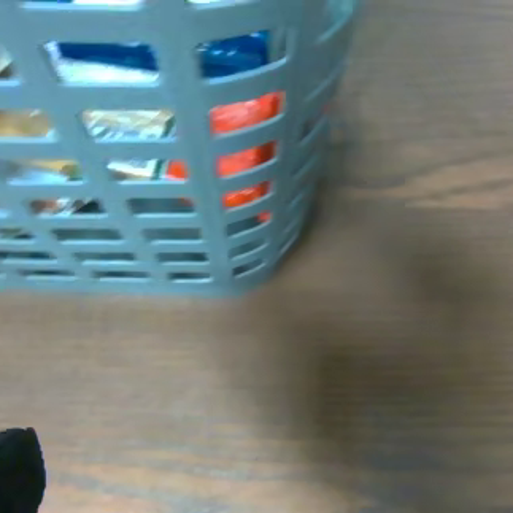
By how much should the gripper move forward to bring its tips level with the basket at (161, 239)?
5.2 inches
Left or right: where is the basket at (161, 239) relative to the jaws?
Left
